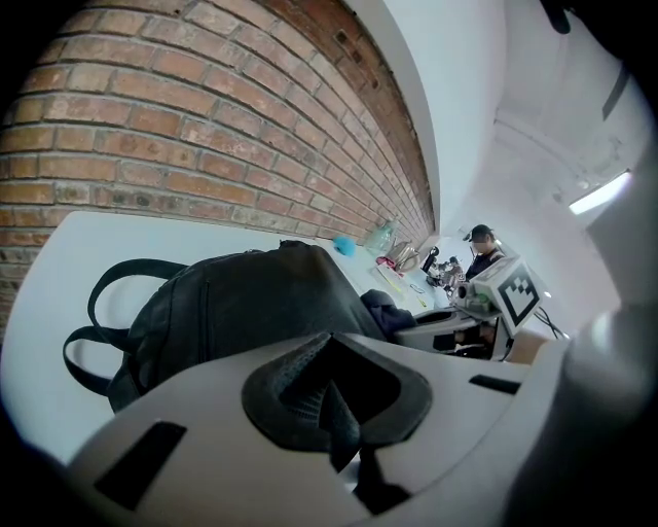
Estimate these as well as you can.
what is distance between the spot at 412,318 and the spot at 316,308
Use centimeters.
12.4
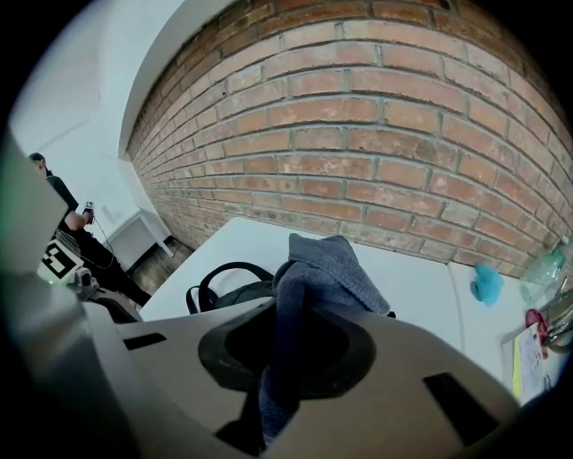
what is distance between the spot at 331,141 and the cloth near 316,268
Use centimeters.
27.6
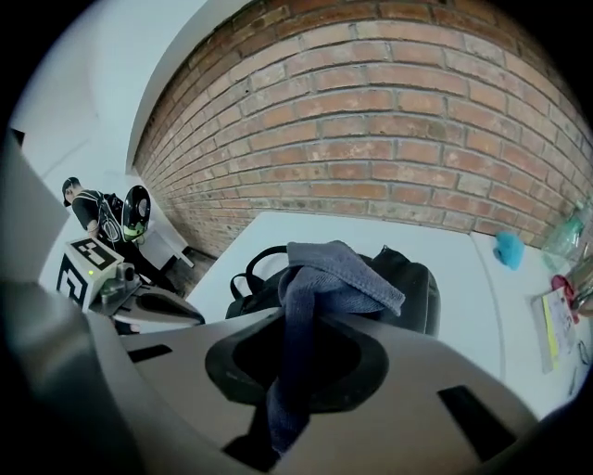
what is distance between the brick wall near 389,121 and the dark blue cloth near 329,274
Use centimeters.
37.3
